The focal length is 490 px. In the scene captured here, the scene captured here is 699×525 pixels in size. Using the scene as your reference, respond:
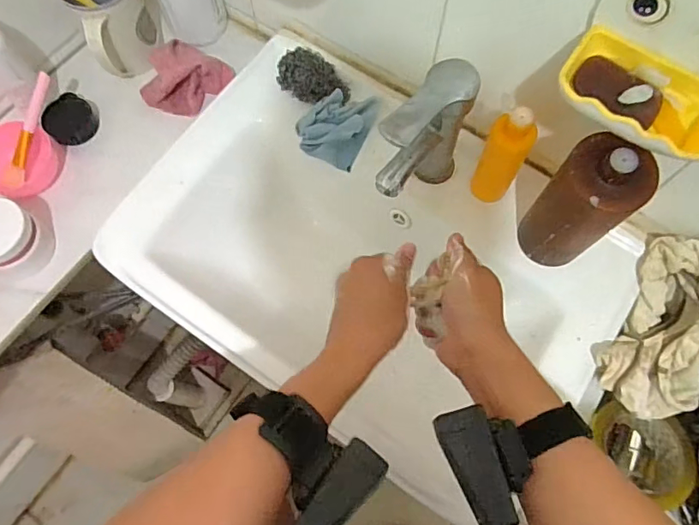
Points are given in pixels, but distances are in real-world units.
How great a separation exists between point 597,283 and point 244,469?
382 millimetres

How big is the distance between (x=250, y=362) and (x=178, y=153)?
239 millimetres

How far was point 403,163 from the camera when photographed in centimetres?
44.2

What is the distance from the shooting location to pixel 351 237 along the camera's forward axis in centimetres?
58.1

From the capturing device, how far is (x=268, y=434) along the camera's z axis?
0.295 m

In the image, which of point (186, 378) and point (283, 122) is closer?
point (283, 122)

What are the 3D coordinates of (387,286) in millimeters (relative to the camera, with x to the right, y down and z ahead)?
(29, 18, 369)

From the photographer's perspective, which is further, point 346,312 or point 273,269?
point 273,269

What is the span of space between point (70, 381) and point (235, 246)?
1.355 ft

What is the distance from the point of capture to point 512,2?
490mm

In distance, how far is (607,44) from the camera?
35.6 centimetres

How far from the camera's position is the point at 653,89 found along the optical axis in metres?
0.338

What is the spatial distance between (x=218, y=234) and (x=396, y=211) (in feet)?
0.664

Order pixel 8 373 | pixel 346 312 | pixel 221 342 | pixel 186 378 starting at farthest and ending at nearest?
pixel 186 378 > pixel 8 373 > pixel 221 342 > pixel 346 312

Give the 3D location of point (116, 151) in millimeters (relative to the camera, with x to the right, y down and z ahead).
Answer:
(-279, -133, 600)

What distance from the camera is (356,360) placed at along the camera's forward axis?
0.347m

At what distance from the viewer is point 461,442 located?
292 mm

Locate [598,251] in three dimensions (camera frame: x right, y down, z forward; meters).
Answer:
(0.251, -0.011, 0.492)

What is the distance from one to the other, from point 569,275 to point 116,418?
78.5 cm

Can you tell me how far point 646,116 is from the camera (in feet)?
1.121

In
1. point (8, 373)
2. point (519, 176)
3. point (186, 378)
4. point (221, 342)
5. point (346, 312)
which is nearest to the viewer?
point (346, 312)

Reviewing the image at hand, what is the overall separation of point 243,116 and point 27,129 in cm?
21.8
